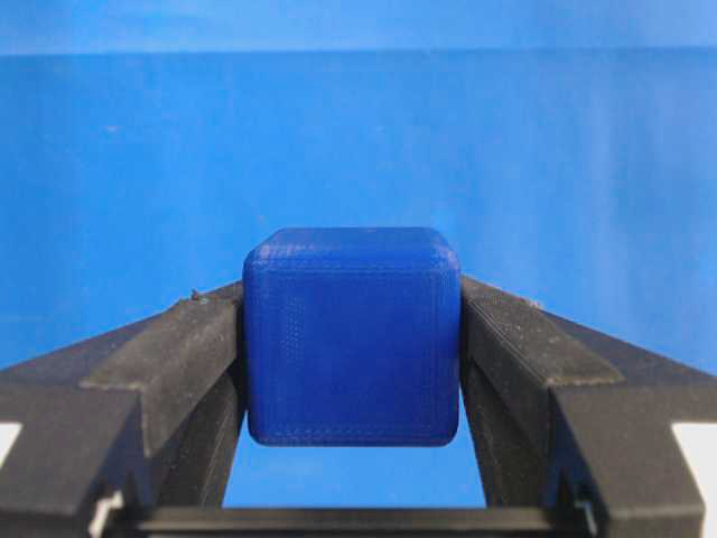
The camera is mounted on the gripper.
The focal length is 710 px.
- Locate the blue block and estimate the distance from the camera (centimetres).
- <352, 336>, 13.6 cm
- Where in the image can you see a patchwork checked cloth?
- This photo doesn't show any patchwork checked cloth.
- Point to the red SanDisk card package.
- I can't spot any red SanDisk card package.
